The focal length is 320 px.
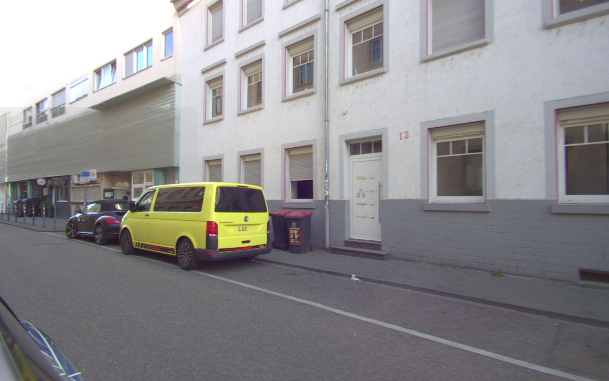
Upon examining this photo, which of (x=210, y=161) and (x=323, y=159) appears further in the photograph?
(x=210, y=161)

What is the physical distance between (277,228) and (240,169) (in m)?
3.24

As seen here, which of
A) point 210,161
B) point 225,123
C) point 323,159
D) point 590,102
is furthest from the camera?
point 210,161

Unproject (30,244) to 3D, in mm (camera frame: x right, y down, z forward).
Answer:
(-8746, 1743, 10288)

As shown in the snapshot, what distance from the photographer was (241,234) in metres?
6.83

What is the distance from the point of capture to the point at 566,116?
551cm

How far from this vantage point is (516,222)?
5.81 metres

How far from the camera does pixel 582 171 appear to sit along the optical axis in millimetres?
5440

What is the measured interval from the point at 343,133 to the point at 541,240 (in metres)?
4.72

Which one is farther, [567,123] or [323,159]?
[323,159]

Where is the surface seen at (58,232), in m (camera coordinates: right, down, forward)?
(-11.18, 1.92, 14.64)

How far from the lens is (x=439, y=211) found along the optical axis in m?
6.69

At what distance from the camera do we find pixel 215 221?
6438 millimetres

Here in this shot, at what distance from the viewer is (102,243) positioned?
10202 millimetres

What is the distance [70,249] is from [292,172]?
6.90 metres

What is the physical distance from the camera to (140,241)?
8136mm

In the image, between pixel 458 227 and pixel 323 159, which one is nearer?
pixel 458 227

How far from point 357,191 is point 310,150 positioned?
6.39 ft

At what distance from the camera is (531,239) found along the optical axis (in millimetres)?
5646

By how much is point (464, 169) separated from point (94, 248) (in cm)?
1117

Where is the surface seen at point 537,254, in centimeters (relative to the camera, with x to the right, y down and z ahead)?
(418, 112, 556)

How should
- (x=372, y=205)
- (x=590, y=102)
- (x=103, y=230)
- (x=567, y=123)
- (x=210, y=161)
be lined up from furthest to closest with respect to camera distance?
(x=210, y=161), (x=103, y=230), (x=372, y=205), (x=567, y=123), (x=590, y=102)

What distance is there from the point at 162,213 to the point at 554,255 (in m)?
7.94
